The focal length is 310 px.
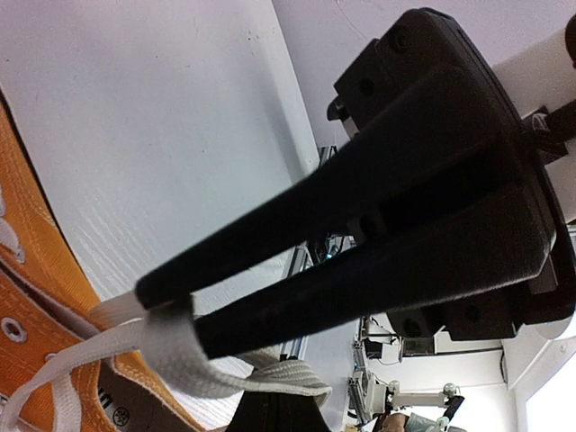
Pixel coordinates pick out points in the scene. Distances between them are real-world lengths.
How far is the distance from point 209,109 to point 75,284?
21.1cm

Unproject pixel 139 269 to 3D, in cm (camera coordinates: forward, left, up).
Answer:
(18.1, 9.0, -3.8)

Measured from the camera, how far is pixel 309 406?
63mm

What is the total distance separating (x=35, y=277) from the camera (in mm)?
79

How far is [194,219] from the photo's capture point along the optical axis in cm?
24.1

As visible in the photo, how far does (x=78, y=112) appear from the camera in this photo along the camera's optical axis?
0.466 ft

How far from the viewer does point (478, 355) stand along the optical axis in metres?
4.213

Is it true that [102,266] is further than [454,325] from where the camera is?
Yes

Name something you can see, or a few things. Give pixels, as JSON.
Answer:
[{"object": "flat white lace", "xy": [171, 346]}]

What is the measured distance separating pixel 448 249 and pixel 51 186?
167 mm

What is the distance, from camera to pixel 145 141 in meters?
0.194

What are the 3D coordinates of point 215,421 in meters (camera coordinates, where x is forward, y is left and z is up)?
(0.225, 0.058, -0.189)

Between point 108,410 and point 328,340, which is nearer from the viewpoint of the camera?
point 108,410

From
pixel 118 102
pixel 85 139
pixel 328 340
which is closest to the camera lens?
pixel 85 139

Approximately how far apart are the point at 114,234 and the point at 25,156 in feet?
0.267

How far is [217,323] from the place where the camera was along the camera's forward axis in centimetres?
5.6

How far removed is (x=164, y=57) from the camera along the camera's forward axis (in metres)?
0.212

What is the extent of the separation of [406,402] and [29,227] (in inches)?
47.82
